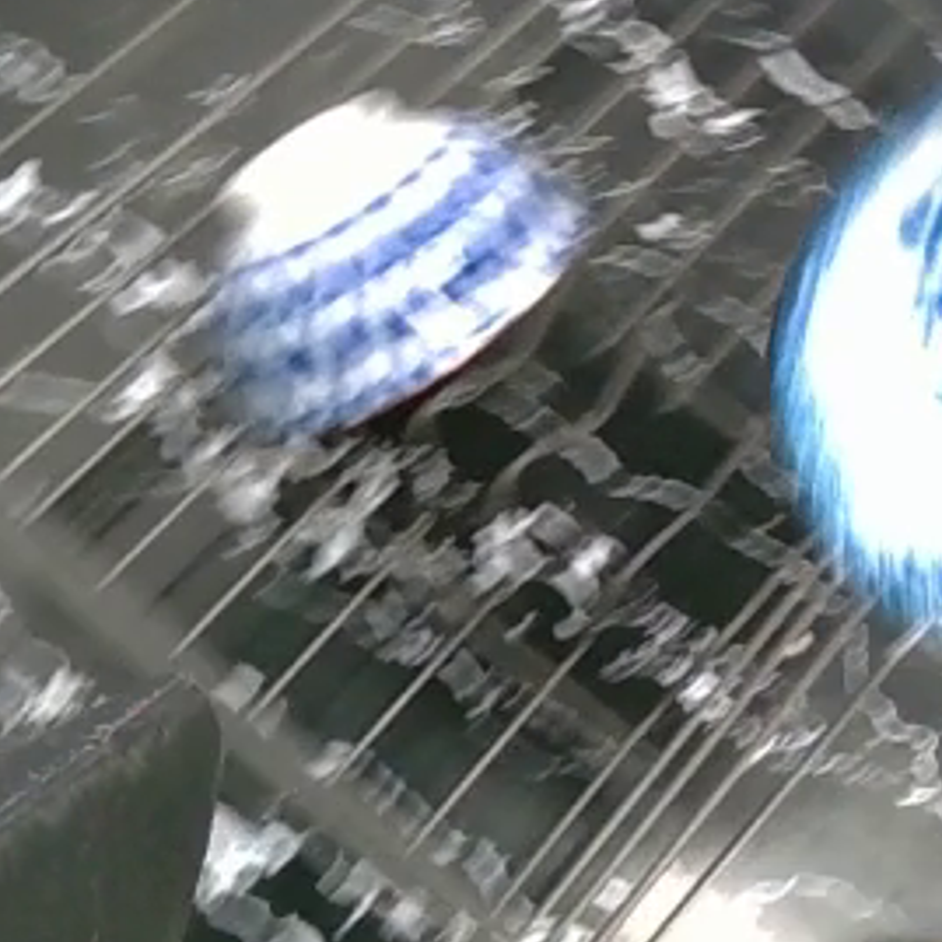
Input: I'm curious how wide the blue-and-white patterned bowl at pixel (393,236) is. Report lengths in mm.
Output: around 100 millimetres
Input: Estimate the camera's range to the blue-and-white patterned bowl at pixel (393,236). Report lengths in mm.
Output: around 355 millimetres
